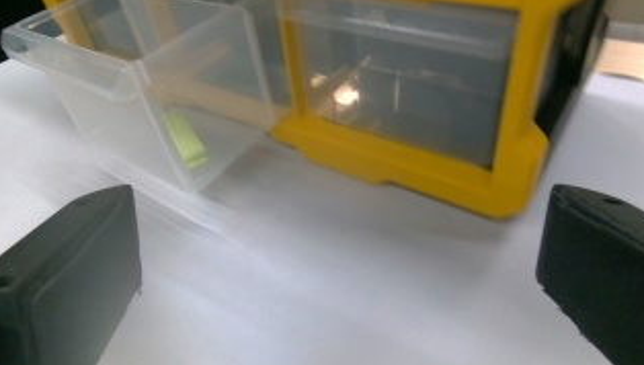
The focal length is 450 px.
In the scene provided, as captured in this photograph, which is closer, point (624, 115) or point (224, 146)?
point (224, 146)

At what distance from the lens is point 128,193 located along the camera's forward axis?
84mm

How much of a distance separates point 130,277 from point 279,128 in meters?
0.196

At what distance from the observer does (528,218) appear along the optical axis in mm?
228

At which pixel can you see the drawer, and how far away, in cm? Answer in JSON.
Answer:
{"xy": [142, 83], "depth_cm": 18.1}

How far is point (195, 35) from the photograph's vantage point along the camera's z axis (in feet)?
0.639

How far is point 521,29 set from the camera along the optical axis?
163mm

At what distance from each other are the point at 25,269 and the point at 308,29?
0.654ft

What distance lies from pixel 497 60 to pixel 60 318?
0.571 ft

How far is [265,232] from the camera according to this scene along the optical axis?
0.786ft

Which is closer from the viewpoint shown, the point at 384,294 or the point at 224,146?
the point at 384,294

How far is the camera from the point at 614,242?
7.6 centimetres

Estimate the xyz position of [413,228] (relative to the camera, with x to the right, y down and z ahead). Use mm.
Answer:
(46, 23, 231)

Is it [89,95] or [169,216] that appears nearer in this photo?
[89,95]

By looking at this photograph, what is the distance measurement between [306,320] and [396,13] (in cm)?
13.9

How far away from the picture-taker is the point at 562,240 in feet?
0.287

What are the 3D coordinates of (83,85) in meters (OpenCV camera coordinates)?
(-0.108, -0.044, 0.193)

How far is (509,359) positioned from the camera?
0.177 meters
